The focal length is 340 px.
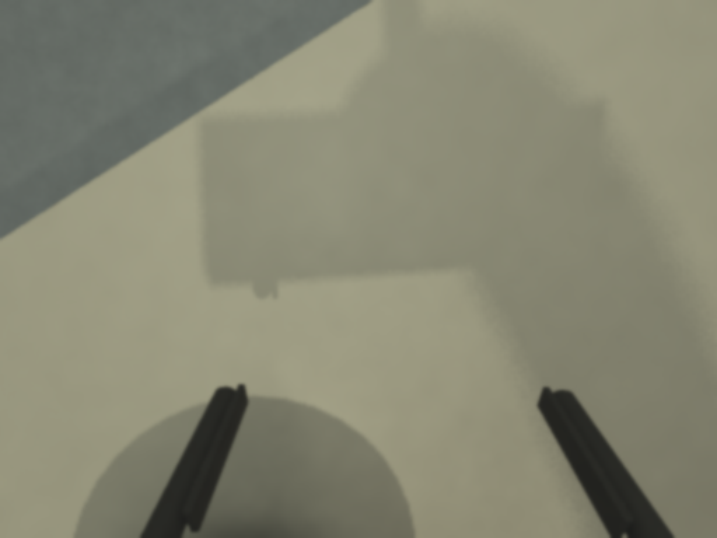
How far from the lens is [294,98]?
0.551 ft

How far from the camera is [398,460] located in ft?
0.578

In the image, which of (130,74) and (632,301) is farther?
(130,74)

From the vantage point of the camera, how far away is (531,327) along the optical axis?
180 millimetres

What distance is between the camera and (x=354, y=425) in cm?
17.4

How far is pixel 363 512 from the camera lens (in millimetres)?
175

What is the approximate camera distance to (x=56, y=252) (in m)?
0.161

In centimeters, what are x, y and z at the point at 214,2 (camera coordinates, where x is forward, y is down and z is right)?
(100.7, -79.9, -43.0)

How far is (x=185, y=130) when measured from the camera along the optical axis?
164mm

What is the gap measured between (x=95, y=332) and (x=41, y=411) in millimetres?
45

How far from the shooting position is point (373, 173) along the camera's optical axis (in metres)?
0.172

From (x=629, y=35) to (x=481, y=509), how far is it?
266 mm

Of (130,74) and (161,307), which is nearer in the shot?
(161,307)

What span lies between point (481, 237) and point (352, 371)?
97 mm

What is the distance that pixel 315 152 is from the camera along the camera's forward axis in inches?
6.66

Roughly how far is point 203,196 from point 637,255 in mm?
231

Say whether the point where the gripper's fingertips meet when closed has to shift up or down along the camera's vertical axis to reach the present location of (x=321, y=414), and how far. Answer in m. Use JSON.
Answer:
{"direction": "down", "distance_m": 0.029}

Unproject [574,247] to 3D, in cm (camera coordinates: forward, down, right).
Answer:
(18.1, -1.2, 11.6)

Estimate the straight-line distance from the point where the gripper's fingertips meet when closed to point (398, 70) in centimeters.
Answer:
15.5

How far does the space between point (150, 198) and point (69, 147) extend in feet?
3.791

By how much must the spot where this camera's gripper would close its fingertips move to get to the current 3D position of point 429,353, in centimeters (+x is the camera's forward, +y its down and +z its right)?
(5.5, -0.1, 2.5)

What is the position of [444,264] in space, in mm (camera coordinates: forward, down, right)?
(176, -3, 45)

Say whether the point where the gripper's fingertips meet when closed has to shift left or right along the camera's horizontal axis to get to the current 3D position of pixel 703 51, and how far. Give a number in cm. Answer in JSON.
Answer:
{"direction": "right", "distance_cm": 17.7}

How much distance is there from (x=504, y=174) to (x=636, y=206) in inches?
3.00
